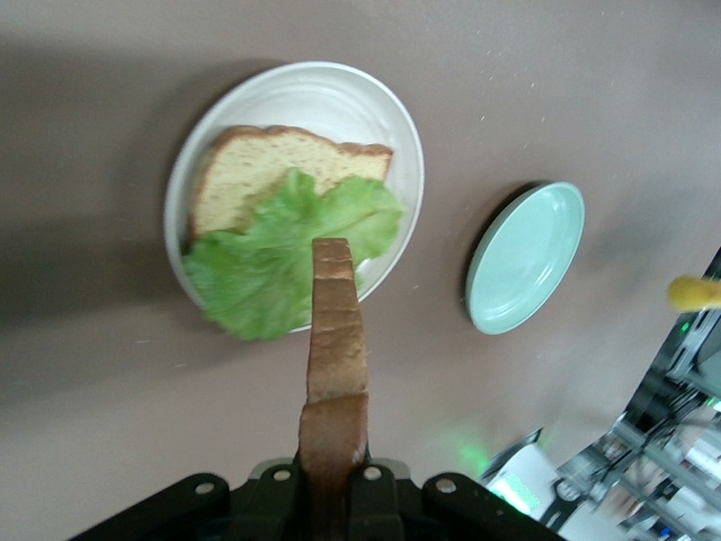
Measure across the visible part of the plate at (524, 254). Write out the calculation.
Real size ≈ 19.6 cm
Edges: (476, 326), (571, 183)
Size in pixels = √((571 - 476)² + (326 - 183)²) = 172 px
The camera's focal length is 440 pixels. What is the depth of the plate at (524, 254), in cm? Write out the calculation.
Distance = focal length · real size / size in pixels = 440 · 19.6 / 172 = 50.1 cm
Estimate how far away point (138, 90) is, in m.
0.23
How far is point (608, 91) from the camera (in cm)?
49.5
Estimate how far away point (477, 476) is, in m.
0.85
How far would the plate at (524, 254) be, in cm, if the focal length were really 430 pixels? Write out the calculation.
Distance = focal length · real size / size in pixels = 430 · 19.6 / 172 = 49.0 cm
